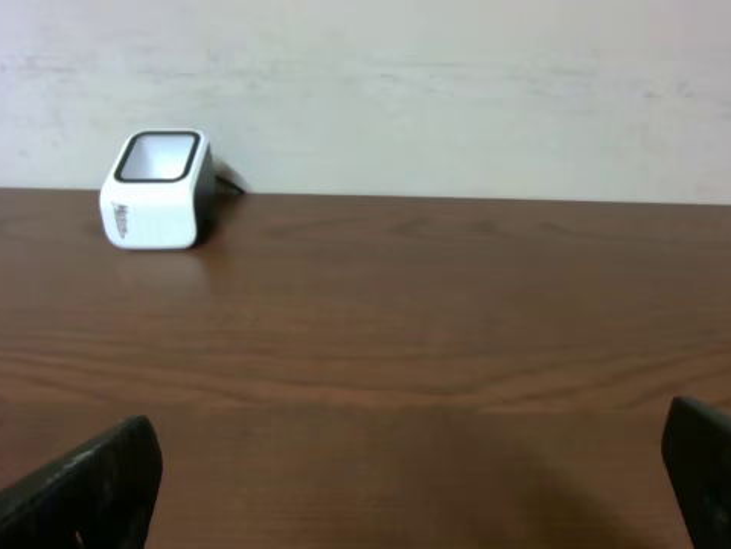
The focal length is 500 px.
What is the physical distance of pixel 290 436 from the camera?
11.86 inches

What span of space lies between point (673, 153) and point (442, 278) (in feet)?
1.136

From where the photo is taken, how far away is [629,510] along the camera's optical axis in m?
0.252

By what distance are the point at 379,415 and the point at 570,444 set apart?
11.7 cm

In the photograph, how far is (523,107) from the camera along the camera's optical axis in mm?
546

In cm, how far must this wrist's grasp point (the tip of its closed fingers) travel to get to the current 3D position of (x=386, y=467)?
20.1

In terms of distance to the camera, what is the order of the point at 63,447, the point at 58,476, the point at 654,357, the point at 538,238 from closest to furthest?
the point at 58,476 → the point at 63,447 → the point at 654,357 → the point at 538,238

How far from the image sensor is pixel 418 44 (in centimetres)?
52.4

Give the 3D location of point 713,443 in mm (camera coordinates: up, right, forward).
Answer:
(-27, 55, 74)

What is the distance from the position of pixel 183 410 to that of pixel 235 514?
8.7 cm

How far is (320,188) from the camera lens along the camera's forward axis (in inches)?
24.26

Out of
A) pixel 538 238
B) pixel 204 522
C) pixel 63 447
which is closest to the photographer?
pixel 204 522

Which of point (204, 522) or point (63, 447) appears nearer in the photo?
point (204, 522)

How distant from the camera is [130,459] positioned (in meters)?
0.083

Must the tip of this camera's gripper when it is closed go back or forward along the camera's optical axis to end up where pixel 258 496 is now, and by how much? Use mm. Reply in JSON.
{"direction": "forward", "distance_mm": 173}

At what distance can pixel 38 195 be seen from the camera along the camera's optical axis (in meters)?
0.620

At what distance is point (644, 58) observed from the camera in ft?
1.670

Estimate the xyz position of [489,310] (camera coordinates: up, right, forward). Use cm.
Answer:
(-3.0, 10.4, 40.7)

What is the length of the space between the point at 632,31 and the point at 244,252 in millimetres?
464

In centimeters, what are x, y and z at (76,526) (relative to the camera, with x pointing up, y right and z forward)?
(-3.5, -4.0, 7.1)

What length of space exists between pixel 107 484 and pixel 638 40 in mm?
605

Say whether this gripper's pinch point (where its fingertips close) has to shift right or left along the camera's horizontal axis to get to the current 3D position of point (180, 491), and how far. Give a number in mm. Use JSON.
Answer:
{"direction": "left", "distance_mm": 106}

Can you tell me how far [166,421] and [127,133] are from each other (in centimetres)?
41.5

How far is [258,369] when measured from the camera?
35.2 cm

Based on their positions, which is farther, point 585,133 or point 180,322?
point 585,133

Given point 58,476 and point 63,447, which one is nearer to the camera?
point 58,476

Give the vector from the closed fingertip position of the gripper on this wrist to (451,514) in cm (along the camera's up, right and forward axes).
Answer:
(-9.1, 3.8, 16.0)
